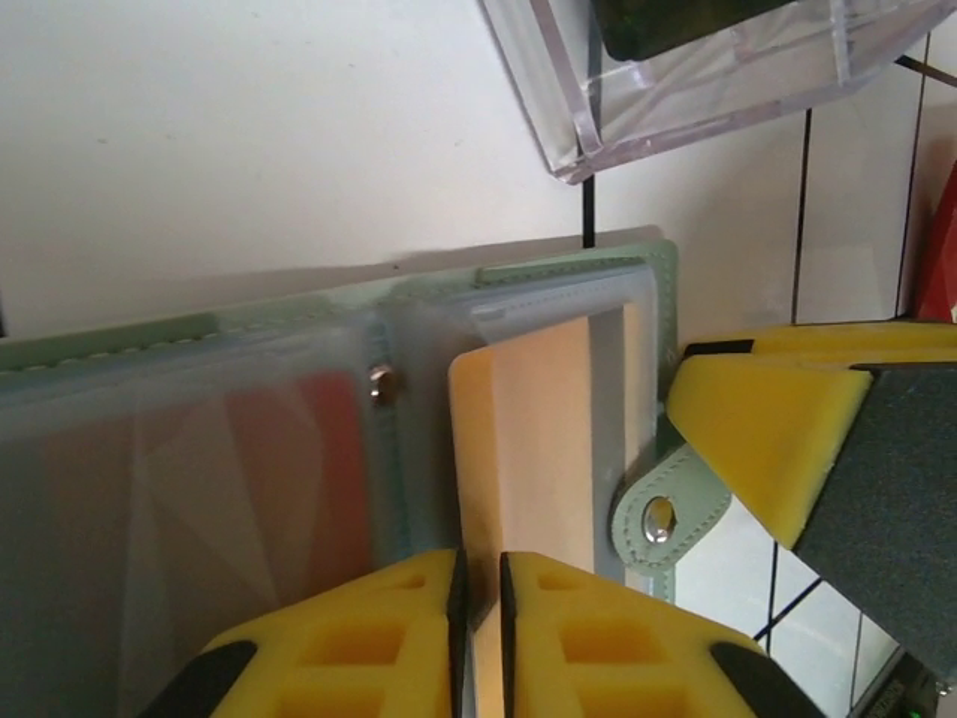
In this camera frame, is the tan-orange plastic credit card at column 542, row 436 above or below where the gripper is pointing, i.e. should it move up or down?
Up.
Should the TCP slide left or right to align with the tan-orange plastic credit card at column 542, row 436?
Right.
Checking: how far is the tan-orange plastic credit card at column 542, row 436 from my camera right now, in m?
0.106 m.
